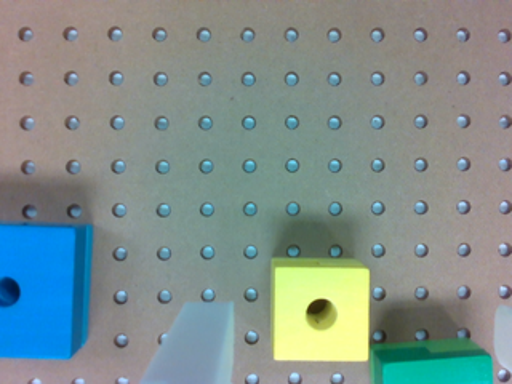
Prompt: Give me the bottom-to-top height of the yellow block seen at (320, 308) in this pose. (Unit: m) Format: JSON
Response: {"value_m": 0.031}

